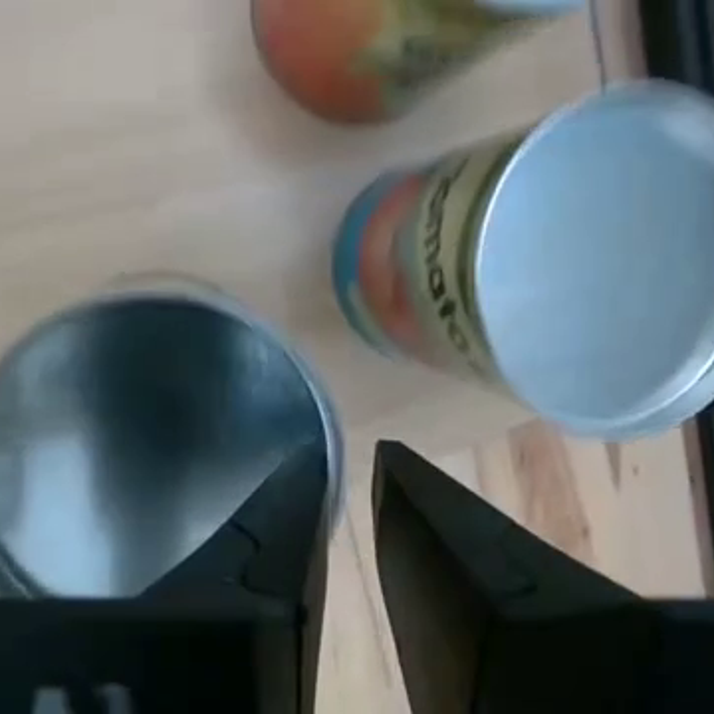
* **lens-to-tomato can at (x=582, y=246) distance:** 0.120 m
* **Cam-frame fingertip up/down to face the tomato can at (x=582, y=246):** up
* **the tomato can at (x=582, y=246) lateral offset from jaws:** right: 0.044 m
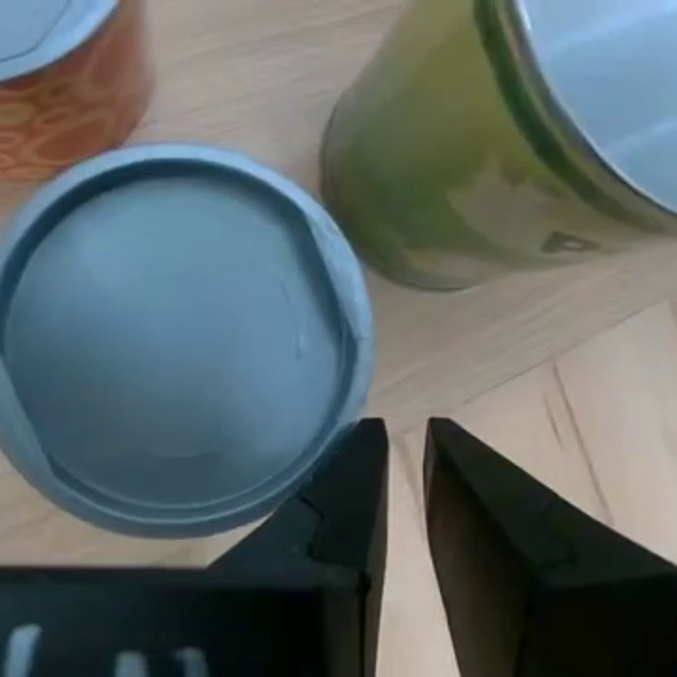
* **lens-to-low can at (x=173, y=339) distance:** 0.099 m
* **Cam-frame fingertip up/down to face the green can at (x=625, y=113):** up
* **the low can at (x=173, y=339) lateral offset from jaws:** left: 0.039 m
